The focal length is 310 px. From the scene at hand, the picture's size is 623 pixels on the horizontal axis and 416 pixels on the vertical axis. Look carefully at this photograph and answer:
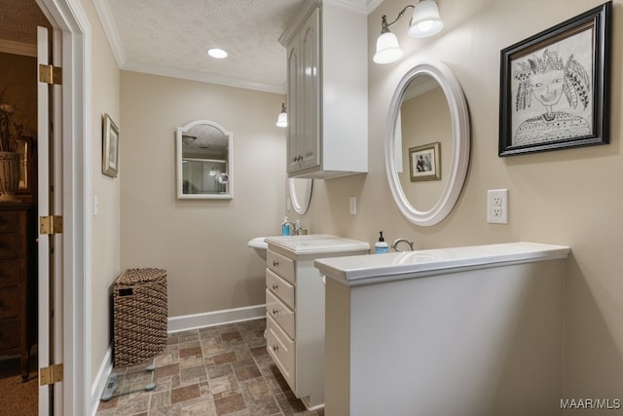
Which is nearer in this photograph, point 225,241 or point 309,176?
point 309,176

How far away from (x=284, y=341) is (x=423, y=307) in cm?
130

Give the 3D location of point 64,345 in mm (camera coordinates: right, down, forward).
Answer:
(-1271, 707, 1579)

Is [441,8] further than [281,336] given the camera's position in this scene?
No

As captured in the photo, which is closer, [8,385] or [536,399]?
[536,399]

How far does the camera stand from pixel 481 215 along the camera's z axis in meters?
1.29

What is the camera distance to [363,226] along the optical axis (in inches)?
81.3

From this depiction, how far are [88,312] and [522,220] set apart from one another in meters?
2.11

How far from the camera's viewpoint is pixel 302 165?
2127mm

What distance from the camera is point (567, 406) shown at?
1.08 metres

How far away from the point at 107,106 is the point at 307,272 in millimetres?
1890

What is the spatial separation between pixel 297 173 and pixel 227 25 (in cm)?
117

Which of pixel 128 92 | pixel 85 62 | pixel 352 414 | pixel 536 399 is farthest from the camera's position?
pixel 128 92

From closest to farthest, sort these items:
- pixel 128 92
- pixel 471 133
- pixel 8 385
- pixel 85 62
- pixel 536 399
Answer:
pixel 536 399 < pixel 471 133 < pixel 85 62 < pixel 8 385 < pixel 128 92

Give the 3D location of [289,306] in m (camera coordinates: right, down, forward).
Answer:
(-0.13, 0.59, 1.85)

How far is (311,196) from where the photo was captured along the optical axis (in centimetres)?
281

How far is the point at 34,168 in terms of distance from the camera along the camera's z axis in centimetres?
239

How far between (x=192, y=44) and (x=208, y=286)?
2.21 metres

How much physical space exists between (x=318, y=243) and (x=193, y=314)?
1788mm

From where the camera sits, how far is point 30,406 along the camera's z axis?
183 centimetres

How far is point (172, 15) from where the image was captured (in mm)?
2090

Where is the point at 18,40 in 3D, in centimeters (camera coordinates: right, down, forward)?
(-223, -127, 233)

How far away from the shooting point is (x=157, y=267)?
2.90m
